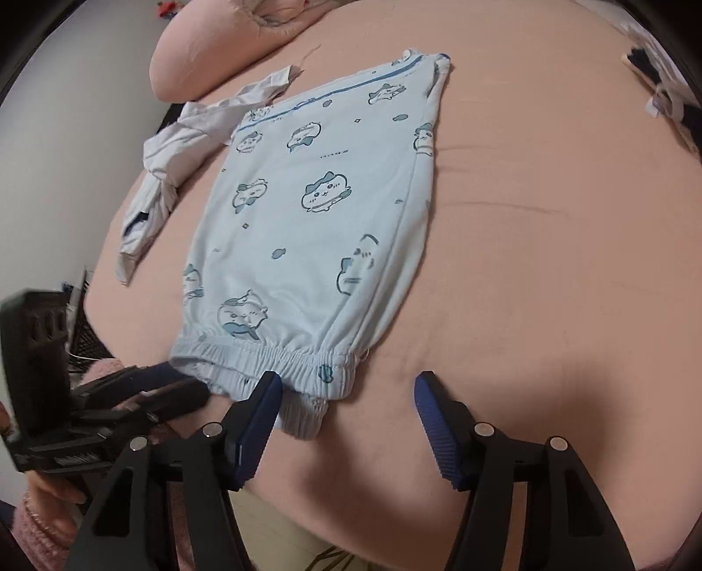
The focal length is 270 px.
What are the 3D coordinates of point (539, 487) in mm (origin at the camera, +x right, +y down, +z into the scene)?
(56, 55, 51)

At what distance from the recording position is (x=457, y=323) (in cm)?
12.9

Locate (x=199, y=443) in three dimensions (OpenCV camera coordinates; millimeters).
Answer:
(-48, 46, 68)

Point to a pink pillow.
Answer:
(206,48)

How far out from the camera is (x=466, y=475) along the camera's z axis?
61 millimetres

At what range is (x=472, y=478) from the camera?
0.060 metres

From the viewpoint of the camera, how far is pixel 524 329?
11.3 centimetres

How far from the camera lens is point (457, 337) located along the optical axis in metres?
0.127

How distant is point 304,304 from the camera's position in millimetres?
171

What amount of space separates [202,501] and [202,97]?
96.0 cm

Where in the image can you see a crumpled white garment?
[176,163]

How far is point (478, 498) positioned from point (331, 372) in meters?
0.094

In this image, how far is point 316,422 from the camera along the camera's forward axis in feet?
0.438

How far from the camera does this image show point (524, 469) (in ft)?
0.184
